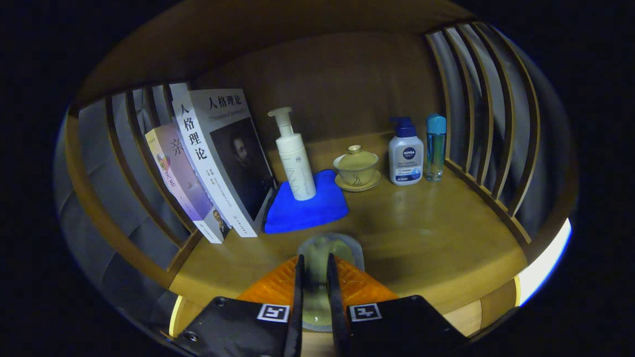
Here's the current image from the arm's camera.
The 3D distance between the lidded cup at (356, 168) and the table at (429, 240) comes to 0.168m.
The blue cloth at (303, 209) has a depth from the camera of 0.271m.
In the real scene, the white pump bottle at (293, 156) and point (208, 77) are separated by 0.313m, point to point.
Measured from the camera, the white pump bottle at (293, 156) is 0.275m away.
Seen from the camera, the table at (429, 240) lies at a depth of 0.186m.
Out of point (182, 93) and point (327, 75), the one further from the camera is point (327, 75).
